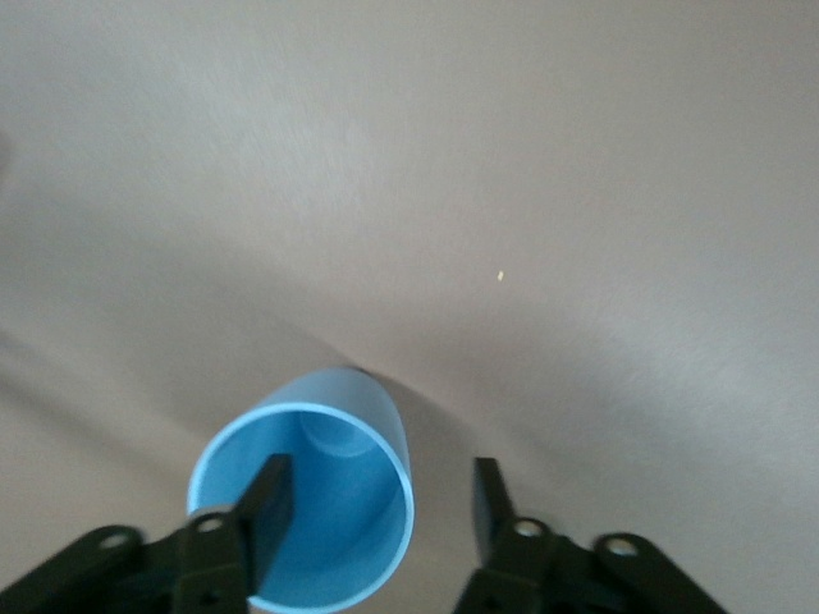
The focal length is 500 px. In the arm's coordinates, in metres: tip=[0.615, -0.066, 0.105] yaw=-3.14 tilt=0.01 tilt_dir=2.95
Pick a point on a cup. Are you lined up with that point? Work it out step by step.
Cup: pixel (309, 499)
Spot straight below the gripper: (391, 426)
Error right in the picture: about -0.042 m
Error up in the picture: about -0.038 m
Picture right, in the arm's axes = (cos(yaw), sin(yaw)) = (cos(-3.14), sin(-3.14)) = (-1.000, -0.002)
Picture up, in the arm's axes = (-sin(yaw), cos(yaw)) = (0.002, -1.000)
Move = error right * picture right + error up * picture up = -0.042 * (-1.000, -0.002) + (-0.038) * (0.002, -1.000) = (0.042, 0.038) m
Target = tip + move = (0.615, -0.066) + (0.042, 0.038) = (0.657, -0.028) m
Length of the move = sqrt(0.042^2 + 0.038^2) = 0.057 m
Lined up (within 0.02 m)? 0.057 >= 0.02, so no
